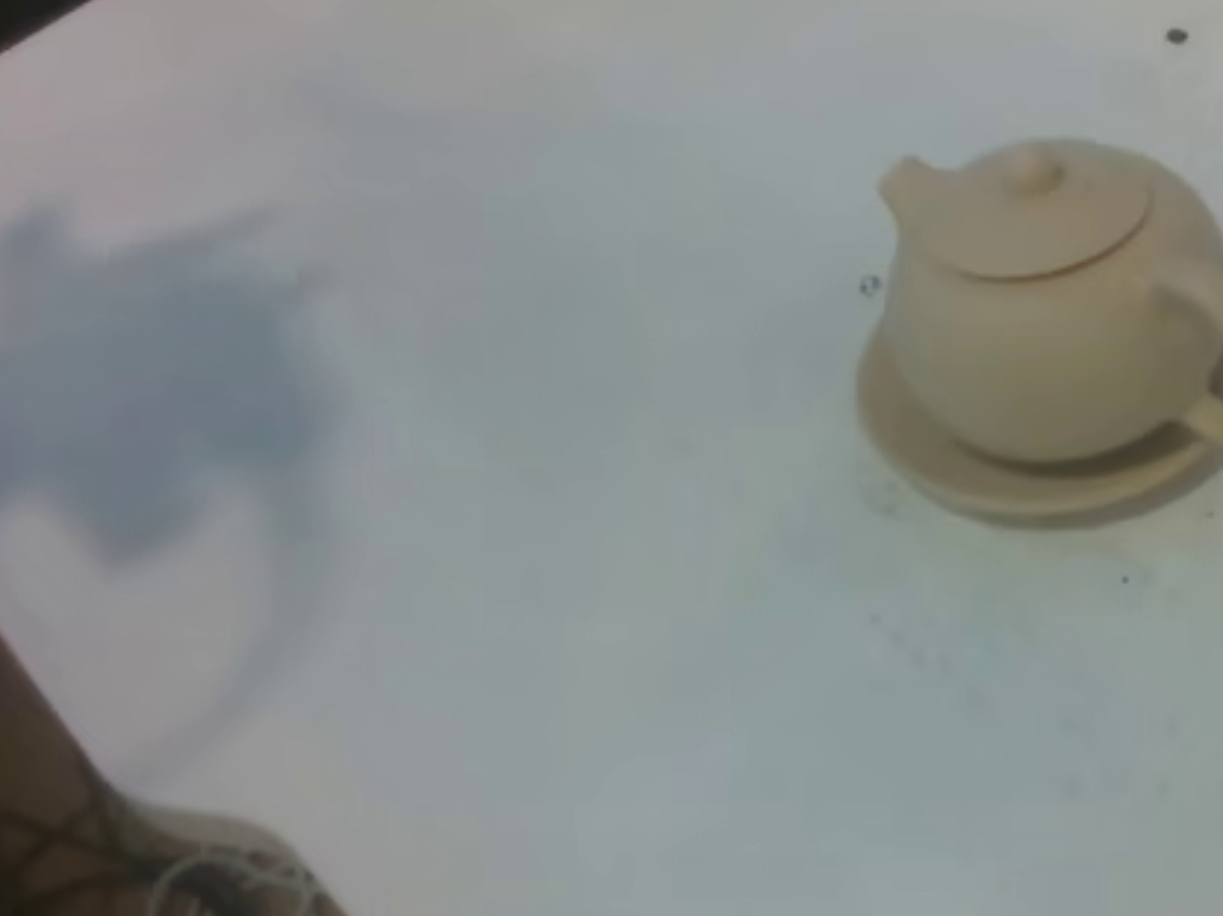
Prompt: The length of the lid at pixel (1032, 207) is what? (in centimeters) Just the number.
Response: 6.4

